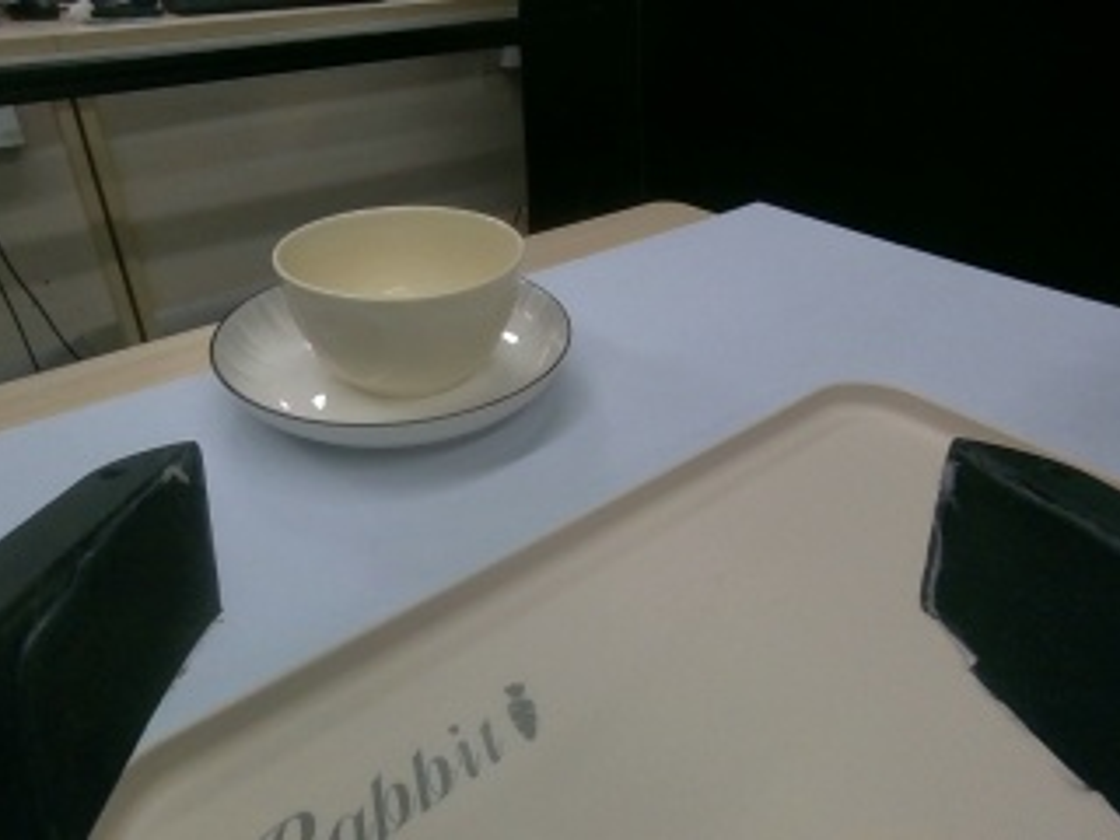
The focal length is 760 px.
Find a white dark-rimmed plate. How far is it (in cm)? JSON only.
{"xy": [271, 369], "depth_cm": 39.6}
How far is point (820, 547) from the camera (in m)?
0.291
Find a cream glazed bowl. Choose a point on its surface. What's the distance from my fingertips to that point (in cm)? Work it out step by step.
Where the fingertips would meet: at (555, 470), depth ~ 11.4 cm
Cream glazed bowl: at (400, 274), depth ~ 42.1 cm
Ahead = object depth - fingertip depth = 42.1 - 11.4 = 30.7 cm
Right of the fingertips ~ -5.9 cm
Down from the fingertips ~ -8.8 cm
Total distance = sqrt(ahead**2 + right**2 + down**2) = sqrt(30.7**2 + (-5.9)**2 + (-8.8)**2) = 32.5 cm
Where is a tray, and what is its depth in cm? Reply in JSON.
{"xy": [687, 677], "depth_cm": 24.2}
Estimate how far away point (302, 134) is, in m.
1.491
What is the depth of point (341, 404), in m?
0.376
